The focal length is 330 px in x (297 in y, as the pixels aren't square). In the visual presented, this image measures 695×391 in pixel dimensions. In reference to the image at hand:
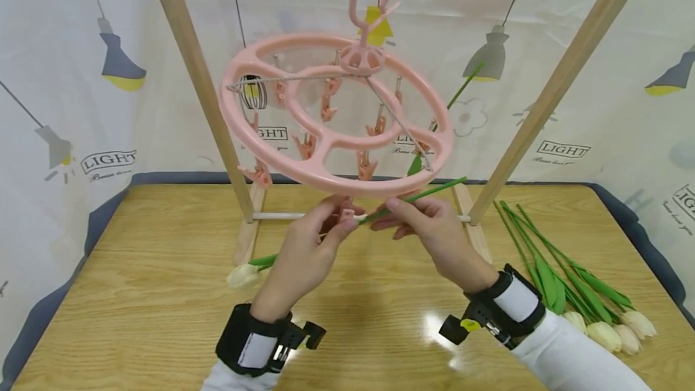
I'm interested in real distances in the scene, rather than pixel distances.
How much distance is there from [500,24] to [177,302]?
2.225ft

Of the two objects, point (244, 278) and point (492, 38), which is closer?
point (244, 278)

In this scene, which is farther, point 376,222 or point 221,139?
point 221,139

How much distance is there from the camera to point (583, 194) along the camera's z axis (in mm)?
684

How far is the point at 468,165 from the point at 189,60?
1.771 ft

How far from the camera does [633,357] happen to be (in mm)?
470

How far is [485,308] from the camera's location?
1.067 ft

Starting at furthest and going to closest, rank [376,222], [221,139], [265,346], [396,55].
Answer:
1. [396,55]
2. [221,139]
3. [376,222]
4. [265,346]

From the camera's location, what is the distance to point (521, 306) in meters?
0.307

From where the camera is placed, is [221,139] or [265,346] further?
[221,139]

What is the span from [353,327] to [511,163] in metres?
0.364

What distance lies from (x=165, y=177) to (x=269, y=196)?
0.212 metres

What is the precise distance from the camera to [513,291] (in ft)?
1.026

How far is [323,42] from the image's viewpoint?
0.434m

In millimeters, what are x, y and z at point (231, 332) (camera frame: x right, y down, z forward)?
(-112, 147, 323)

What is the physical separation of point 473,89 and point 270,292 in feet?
1.596

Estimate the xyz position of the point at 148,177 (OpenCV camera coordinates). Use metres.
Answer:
(-0.394, -0.040, 0.669)

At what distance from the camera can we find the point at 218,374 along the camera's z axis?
309mm

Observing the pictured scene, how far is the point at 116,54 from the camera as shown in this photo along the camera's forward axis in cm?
45.2

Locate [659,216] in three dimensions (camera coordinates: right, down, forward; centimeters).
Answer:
(58.5, 4.3, 58.9)

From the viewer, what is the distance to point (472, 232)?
61.5cm

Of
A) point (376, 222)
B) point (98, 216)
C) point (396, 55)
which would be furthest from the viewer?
point (98, 216)

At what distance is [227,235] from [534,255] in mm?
562
